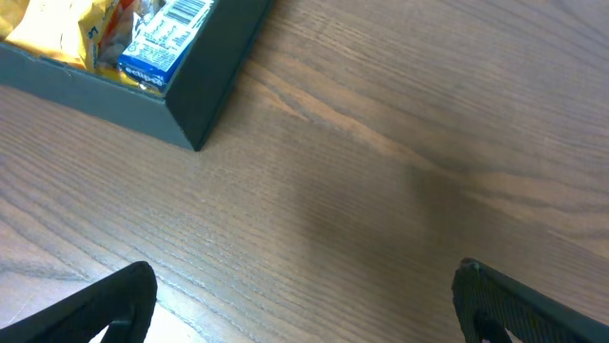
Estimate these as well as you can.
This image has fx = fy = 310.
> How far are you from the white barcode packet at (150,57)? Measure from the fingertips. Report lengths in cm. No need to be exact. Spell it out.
seventeen centimetres
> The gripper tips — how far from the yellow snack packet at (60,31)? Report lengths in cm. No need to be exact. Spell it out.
twenty-one centimetres
